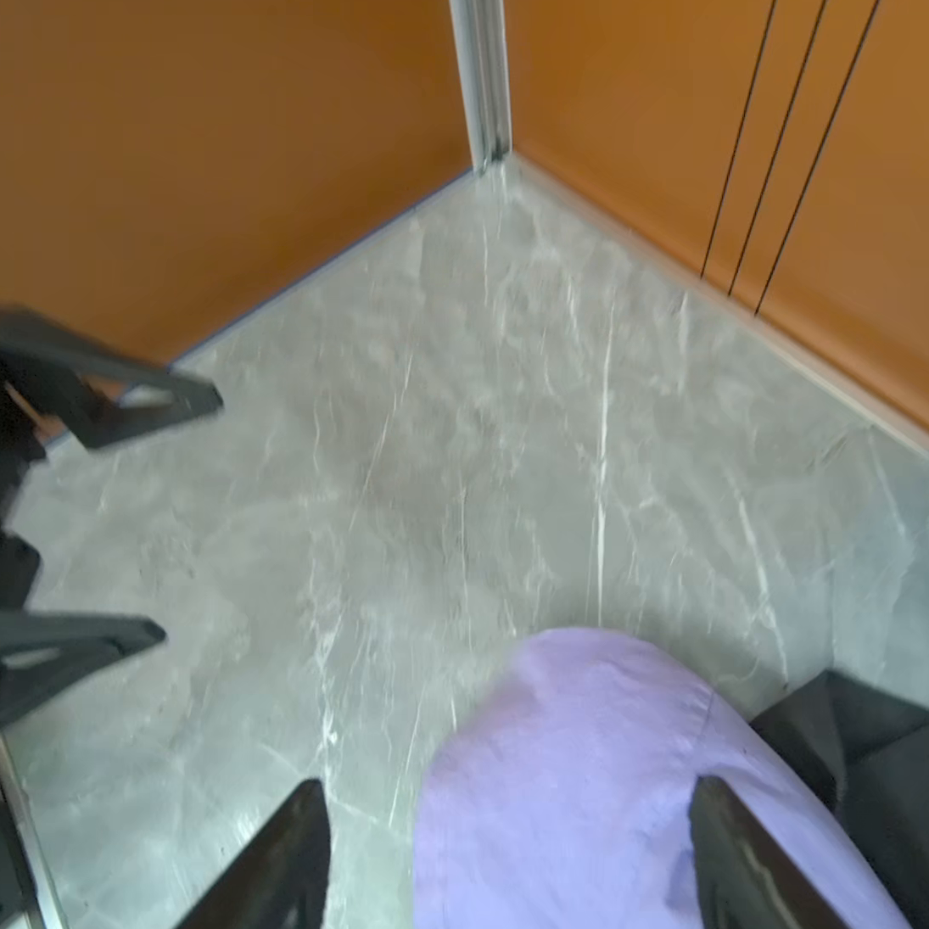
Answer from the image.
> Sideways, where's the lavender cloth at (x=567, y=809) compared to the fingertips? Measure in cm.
Right by 3.4 cm
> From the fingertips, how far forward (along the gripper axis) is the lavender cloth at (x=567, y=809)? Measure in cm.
14.8 cm
